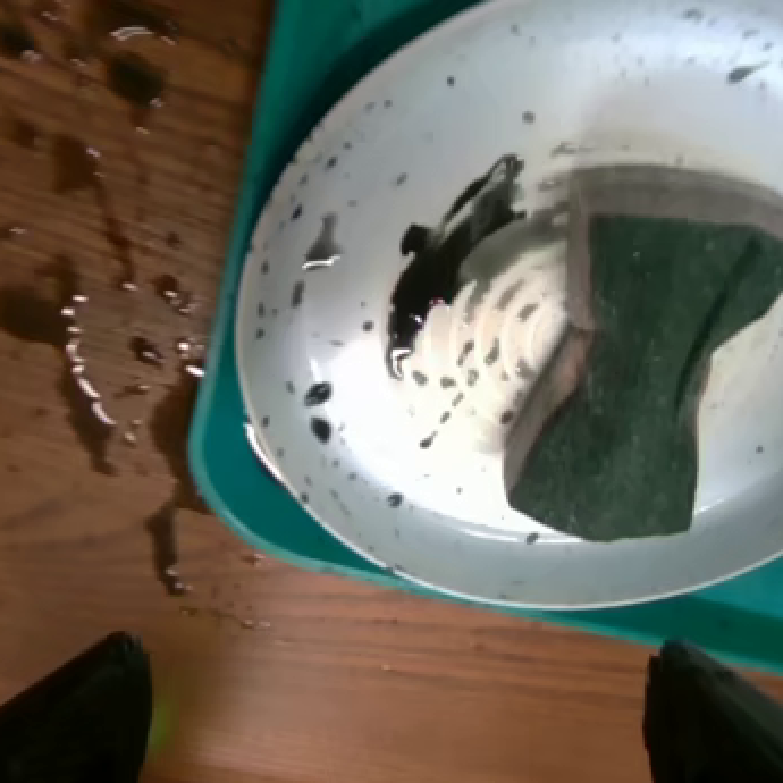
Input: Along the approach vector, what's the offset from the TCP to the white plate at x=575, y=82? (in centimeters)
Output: 10.8
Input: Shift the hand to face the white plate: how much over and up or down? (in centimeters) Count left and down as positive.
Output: (-4.0, -6.6)
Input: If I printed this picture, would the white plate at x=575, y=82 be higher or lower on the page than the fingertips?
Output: higher
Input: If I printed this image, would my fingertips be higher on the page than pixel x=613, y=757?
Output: yes
